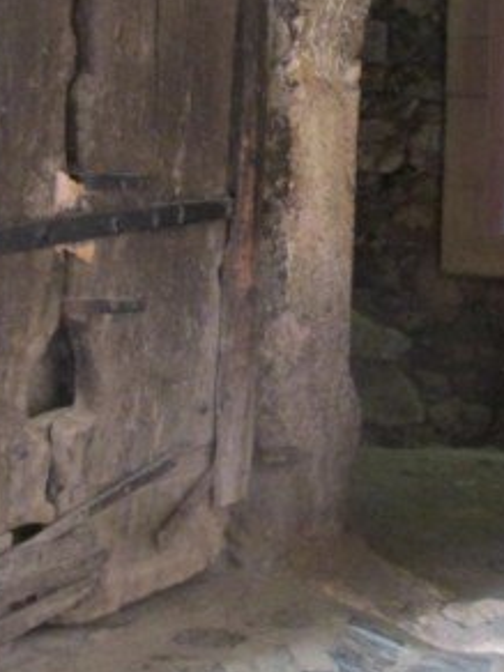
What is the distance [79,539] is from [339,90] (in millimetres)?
1172

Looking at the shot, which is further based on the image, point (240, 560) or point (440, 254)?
point (440, 254)

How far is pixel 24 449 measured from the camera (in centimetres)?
216

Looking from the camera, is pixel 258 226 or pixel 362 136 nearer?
pixel 258 226

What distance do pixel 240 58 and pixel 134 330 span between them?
614 mm

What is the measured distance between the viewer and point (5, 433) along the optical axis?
212 centimetres

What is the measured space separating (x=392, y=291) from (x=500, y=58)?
0.97m

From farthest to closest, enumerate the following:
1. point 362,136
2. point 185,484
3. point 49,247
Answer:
point 362,136 → point 185,484 → point 49,247

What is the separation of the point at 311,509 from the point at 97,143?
111 centimetres

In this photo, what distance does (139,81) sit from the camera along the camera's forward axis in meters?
2.23

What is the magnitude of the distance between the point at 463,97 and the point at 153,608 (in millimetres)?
2520

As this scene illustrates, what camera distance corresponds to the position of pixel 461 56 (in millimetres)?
4353

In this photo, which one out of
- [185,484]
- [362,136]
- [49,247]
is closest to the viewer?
[49,247]

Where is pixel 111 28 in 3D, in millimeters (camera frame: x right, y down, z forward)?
(-257, -561, 2152)

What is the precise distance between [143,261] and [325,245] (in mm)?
626

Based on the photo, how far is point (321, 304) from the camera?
9.26ft

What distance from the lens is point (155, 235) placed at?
2.33 m

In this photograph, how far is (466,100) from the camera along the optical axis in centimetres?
438

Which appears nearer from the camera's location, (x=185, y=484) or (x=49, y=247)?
(x=49, y=247)

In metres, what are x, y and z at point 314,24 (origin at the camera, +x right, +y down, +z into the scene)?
(0.14, -0.69, 2.62)

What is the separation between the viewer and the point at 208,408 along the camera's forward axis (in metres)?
2.56

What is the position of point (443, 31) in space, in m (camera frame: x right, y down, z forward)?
(0.71, -1.14, 4.40)

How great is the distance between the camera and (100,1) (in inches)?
83.4
